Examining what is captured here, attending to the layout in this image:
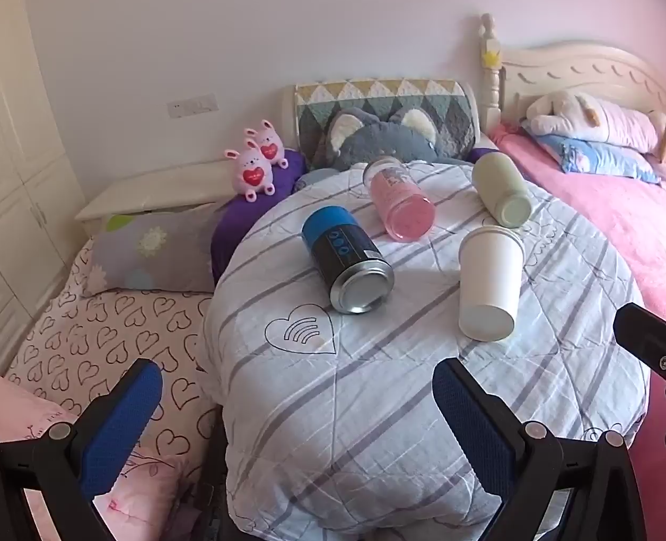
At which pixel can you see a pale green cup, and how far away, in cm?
[501,189], 38.8 cm

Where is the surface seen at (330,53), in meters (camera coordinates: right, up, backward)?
(0.015, 0.859, -1.095)

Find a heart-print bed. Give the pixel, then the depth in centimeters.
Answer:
(100, 342), 83.1 centimeters

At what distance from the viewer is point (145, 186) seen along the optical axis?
1.333 metres

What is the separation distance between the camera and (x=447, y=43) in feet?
3.349

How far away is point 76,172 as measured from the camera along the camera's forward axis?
145.0 centimetres

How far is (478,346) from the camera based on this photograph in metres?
0.268

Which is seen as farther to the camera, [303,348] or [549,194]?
[549,194]

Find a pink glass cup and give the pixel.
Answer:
[401,204]

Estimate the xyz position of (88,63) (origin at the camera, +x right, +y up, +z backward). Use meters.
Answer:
(-1.186, 1.056, -1.046)

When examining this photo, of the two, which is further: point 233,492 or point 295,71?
point 295,71

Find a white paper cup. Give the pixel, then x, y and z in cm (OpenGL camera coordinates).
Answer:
(489,283), at (13.4, -1.1, -25.7)

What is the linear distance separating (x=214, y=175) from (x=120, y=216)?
44.1cm

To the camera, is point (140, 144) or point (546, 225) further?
point (140, 144)

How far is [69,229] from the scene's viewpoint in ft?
4.752

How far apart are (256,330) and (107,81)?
164.5 cm

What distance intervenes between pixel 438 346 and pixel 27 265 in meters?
1.876

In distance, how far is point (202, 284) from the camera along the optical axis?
97.3 centimetres

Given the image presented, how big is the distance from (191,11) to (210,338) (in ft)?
4.538

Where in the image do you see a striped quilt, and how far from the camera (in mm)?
[355,394], 244 mm

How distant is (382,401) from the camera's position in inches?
9.33

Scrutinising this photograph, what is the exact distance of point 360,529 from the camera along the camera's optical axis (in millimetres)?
248
